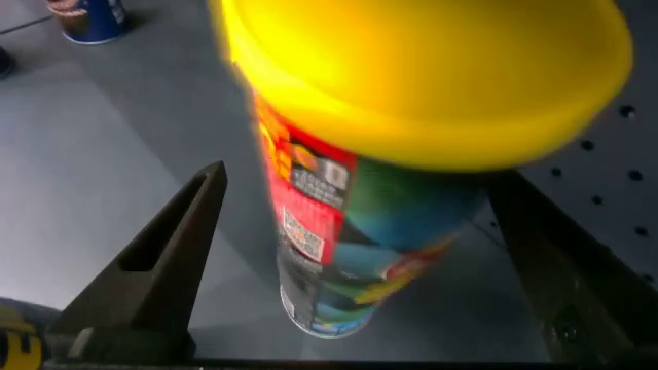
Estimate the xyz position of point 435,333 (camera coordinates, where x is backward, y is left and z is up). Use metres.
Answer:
(-0.232, -0.075, -0.102)

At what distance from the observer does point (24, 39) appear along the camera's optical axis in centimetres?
36.7

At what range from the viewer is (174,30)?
0.40m

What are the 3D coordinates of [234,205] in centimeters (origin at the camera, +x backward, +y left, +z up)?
(-27.3, 7.3, -1.6)

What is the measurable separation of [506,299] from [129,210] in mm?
294

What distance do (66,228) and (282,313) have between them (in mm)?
173

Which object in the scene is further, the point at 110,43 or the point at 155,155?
the point at 110,43

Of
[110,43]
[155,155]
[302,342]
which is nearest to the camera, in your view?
[302,342]

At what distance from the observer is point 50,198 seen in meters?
0.26

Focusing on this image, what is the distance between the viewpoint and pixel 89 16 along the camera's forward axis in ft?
1.09

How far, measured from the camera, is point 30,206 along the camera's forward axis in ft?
0.85

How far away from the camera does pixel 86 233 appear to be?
0.25 metres

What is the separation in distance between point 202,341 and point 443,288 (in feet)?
0.56

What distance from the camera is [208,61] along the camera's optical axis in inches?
14.63

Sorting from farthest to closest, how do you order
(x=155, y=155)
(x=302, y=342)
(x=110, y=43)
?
1. (x=110, y=43)
2. (x=155, y=155)
3. (x=302, y=342)

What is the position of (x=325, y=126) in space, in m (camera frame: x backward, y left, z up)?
(-0.058, 0.000, 0.010)

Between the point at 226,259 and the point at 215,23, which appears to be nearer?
the point at 226,259

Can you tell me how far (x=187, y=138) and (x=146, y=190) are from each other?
0.201 ft

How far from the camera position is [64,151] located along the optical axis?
290 mm

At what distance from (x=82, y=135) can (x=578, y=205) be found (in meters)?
0.39

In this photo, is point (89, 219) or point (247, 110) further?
point (247, 110)

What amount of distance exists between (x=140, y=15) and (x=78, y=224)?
28.3cm

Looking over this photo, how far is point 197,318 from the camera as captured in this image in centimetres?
22.2
